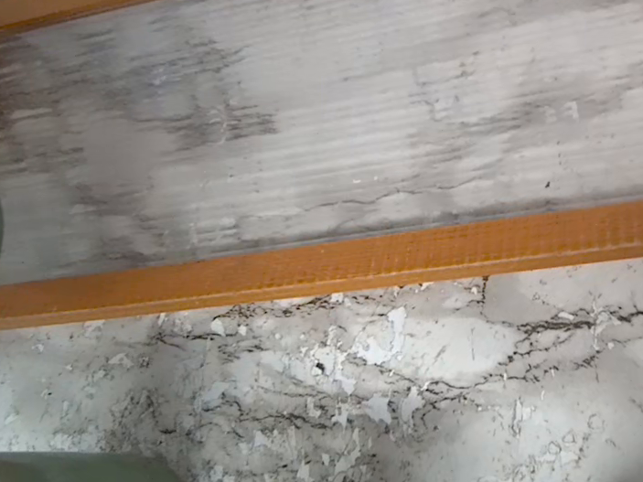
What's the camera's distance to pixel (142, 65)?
roughly 15.4 in
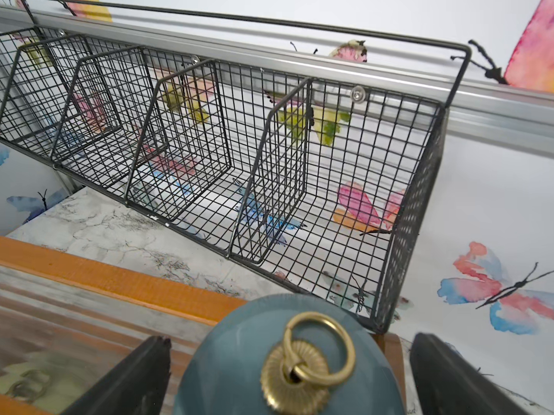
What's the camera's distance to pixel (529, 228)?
roughly 10.1 in
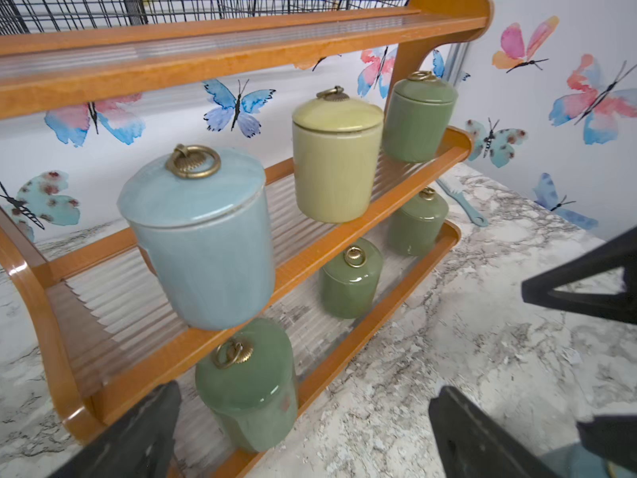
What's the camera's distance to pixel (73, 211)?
roughly 16.6 in
